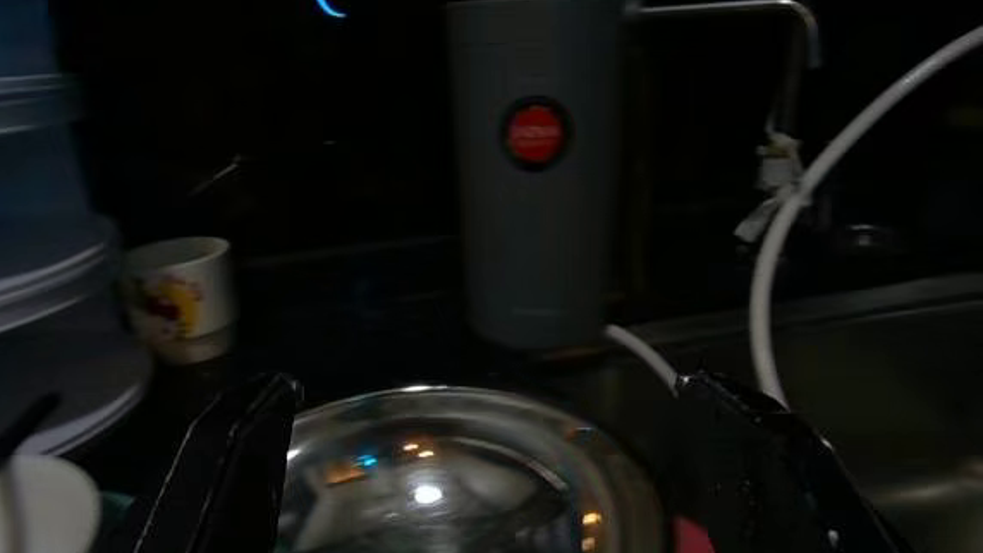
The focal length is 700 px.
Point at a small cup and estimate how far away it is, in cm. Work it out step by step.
Position in the image: (179, 287)
Edges: (128, 307), (232, 295)
Size in pixels = sqrt((232 - 128)^2 + (307 - 295)^2) = 105 px
Real size ≈ 7.3 cm
Depth = focal length * real size / size in pixels = 700 * 7.3 / 105 = 48.7 cm
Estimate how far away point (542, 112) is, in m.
0.441
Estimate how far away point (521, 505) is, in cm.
26.4
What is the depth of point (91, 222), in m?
0.471
